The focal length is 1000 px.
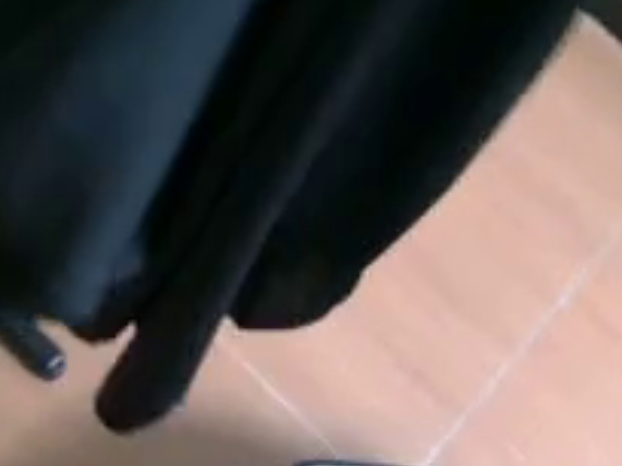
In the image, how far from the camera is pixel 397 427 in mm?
1254

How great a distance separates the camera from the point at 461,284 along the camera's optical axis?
136.6 centimetres

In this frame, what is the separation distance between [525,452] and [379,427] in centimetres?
19.8

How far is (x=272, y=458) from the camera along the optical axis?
3.904ft

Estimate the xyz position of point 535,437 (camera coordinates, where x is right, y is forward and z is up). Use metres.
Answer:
(0.287, 1.302, -0.266)

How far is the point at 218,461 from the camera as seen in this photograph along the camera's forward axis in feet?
3.836

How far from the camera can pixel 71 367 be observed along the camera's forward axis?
3.837 feet

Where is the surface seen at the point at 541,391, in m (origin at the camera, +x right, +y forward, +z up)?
(0.301, 1.333, -0.211)

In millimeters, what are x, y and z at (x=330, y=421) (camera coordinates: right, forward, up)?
(22, 1232, -235)

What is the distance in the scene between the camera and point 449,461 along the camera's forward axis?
1.255 m

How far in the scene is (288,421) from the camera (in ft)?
3.991

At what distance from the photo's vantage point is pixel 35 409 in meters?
1.136

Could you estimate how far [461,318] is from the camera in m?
1.346
